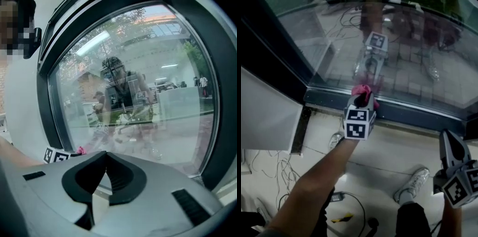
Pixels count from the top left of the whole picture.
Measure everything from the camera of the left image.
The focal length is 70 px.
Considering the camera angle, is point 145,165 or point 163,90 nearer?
point 145,165

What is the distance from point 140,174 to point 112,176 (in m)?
0.056

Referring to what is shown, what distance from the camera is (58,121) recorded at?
45.8 cm

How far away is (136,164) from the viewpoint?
0.066 meters

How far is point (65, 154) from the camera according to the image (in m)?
0.213

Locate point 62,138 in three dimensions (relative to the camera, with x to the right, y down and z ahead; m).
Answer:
(-0.483, 0.183, 0.483)

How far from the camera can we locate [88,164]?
6.0 cm

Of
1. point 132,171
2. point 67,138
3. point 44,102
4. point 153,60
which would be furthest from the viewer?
point 67,138

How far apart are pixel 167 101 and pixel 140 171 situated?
266mm

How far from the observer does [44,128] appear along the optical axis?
1.194 ft

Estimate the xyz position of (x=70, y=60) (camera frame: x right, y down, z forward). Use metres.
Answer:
(-0.294, -0.376, 0.297)

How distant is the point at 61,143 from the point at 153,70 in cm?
78.5

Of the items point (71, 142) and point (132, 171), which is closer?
point (132, 171)

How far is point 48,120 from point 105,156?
615 mm

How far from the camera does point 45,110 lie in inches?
14.68

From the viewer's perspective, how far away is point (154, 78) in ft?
0.749

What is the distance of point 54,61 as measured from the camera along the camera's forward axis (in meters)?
0.267

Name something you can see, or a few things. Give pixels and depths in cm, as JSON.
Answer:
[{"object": "cloth", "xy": [82, 150], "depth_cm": 32.8}]
